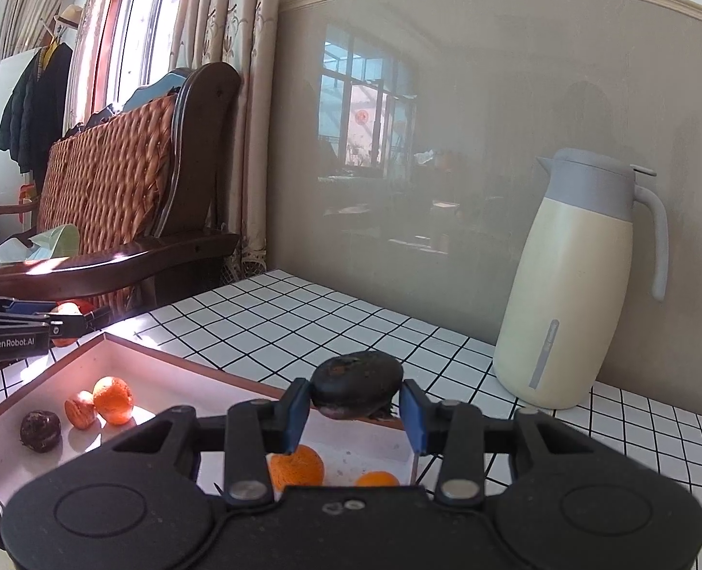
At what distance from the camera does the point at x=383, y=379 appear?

It's roughly 136 millimeters from the lens.

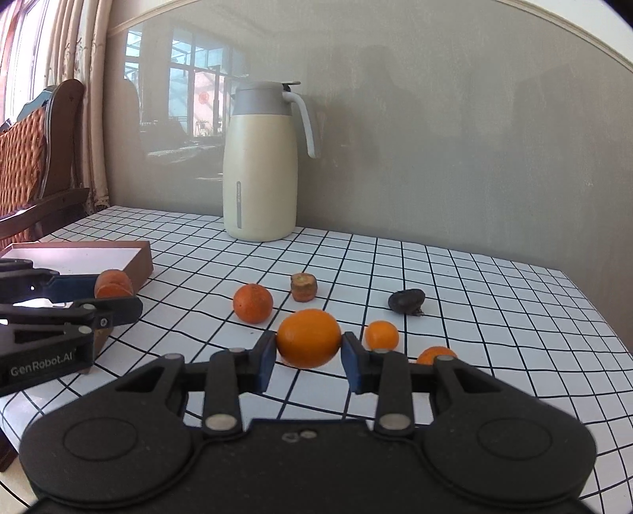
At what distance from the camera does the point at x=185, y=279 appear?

It's roughly 372 millimeters from the lens.

